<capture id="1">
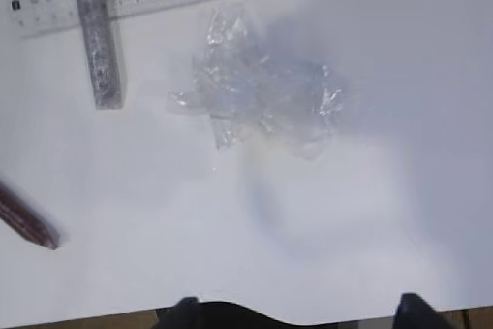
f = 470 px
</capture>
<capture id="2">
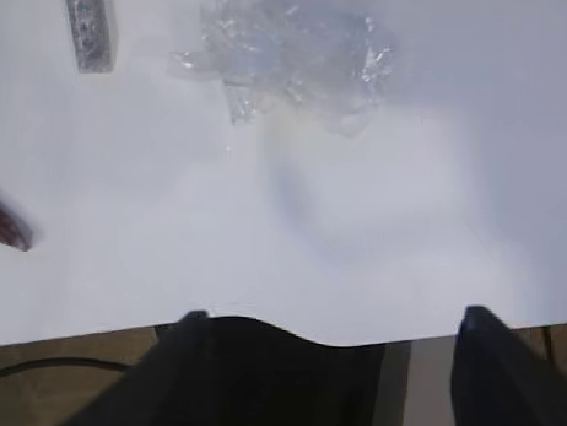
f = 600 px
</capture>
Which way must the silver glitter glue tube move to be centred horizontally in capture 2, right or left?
right
